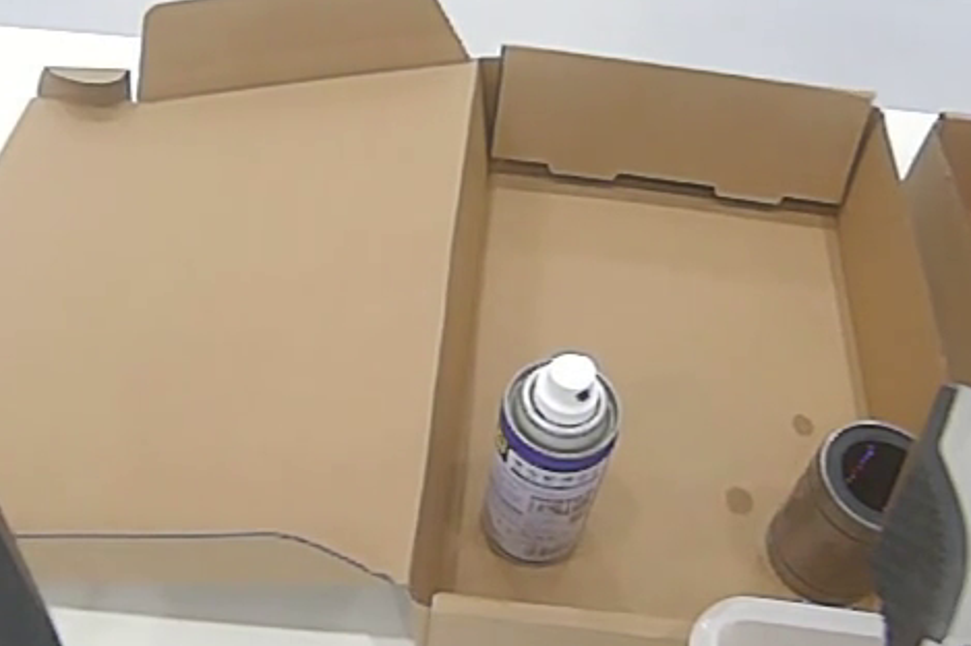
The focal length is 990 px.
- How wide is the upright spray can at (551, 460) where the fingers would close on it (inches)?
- 1.6 in
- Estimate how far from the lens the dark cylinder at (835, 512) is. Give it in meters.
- 0.380 m
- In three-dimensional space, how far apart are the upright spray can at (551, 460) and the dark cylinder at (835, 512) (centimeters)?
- 11.7 cm
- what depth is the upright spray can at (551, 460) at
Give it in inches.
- 14.1 in
